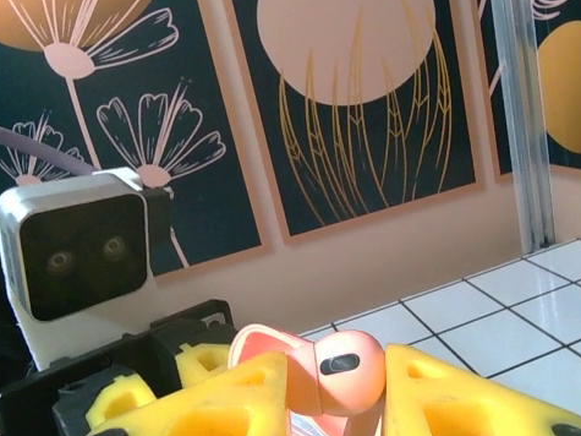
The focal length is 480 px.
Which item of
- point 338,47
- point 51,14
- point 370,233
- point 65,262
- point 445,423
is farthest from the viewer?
point 370,233

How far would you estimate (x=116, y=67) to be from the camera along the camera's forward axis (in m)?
0.61

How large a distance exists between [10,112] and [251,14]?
322 mm

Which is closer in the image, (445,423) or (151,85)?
(445,423)

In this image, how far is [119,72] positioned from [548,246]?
0.70m

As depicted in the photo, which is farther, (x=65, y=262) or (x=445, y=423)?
(x=65, y=262)

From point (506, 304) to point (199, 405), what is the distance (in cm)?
60.2

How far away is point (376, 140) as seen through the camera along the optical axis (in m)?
0.70

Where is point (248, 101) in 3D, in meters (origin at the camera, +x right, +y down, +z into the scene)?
(-0.056, -0.159, 0.655)

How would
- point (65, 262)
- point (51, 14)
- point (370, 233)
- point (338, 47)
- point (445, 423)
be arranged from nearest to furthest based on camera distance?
1. point (445, 423)
2. point (65, 262)
3. point (51, 14)
4. point (338, 47)
5. point (370, 233)

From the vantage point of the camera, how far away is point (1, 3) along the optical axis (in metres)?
0.57

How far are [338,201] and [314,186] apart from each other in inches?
1.67

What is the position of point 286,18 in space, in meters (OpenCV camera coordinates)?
(-0.005, -0.267, 0.639)

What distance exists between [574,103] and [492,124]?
0.12m

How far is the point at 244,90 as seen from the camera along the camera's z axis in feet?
2.13

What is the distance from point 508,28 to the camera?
0.68 metres

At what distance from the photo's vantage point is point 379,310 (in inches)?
26.05

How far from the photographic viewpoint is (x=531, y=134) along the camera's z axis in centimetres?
72.2

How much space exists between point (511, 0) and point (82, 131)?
623mm

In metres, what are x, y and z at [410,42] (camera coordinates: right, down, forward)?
(0.174, -0.254, 0.679)

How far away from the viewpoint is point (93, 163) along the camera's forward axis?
63.5 centimetres

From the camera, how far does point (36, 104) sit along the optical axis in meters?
0.61
